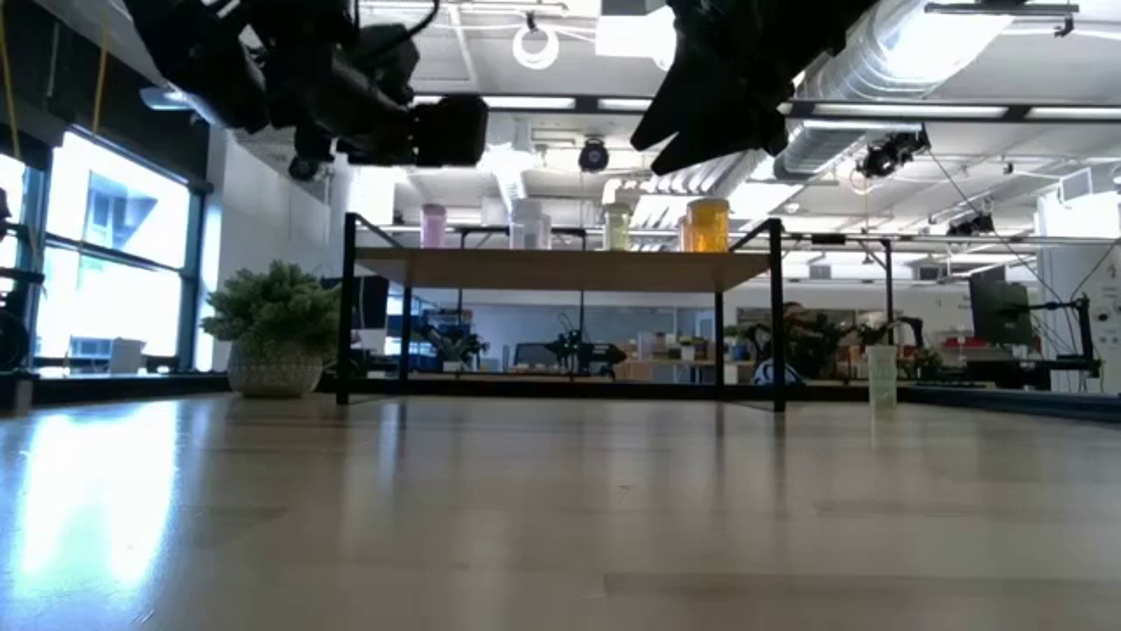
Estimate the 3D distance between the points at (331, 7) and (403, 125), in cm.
10.7
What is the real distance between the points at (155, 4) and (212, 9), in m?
0.046
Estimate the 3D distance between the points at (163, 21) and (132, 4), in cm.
3.3
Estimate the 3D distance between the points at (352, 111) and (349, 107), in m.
0.005
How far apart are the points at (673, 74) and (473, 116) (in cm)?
19.0
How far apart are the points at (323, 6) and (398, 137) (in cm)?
11.6
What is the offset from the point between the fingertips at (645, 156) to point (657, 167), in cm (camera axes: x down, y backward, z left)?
0.3, -1.6, -1.2
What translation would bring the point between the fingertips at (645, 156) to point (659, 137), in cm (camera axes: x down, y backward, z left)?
-0.4, 3.0, -0.5
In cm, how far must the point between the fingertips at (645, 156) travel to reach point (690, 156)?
3.6
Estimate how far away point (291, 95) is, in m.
0.387
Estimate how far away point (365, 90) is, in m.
0.442
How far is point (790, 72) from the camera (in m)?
0.373
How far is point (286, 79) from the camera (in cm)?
39.5
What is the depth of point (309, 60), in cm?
39.7
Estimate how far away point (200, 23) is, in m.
0.380
